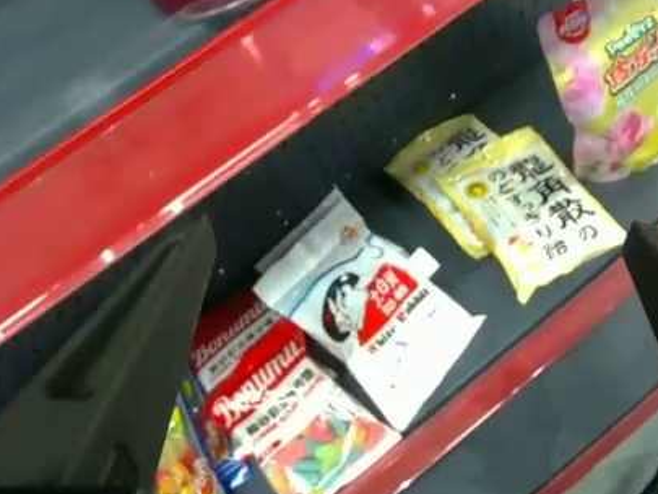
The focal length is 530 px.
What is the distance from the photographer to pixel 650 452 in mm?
828

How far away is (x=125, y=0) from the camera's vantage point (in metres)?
0.22

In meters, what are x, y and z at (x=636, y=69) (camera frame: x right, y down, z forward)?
(0.294, -0.171, 0.483)

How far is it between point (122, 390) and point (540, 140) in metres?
0.60

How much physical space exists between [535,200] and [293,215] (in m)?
0.28

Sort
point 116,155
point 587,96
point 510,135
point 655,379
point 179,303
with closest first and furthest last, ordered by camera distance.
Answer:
point 179,303, point 116,155, point 587,96, point 510,135, point 655,379

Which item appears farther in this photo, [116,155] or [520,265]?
[520,265]

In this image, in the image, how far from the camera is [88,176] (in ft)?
0.60

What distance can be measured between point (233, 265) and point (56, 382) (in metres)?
0.58

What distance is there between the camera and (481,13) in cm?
61.5

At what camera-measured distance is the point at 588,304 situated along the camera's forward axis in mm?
517

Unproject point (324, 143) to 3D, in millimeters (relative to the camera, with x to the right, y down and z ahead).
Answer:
(-4, -117, 617)

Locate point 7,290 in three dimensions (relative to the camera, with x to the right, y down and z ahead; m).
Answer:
(-0.106, 0.015, 0.185)

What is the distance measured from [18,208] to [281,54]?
0.324 ft

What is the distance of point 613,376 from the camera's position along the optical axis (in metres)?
0.82

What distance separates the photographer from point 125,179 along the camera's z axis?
185 millimetres

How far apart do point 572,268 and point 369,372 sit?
0.23 m

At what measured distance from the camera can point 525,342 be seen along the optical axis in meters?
0.51

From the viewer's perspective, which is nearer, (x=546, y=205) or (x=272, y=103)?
(x=272, y=103)

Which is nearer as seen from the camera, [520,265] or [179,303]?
[179,303]

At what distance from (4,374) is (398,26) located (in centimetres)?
58.3

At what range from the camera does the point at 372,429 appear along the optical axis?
1.640 feet

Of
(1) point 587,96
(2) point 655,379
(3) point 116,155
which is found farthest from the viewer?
(2) point 655,379
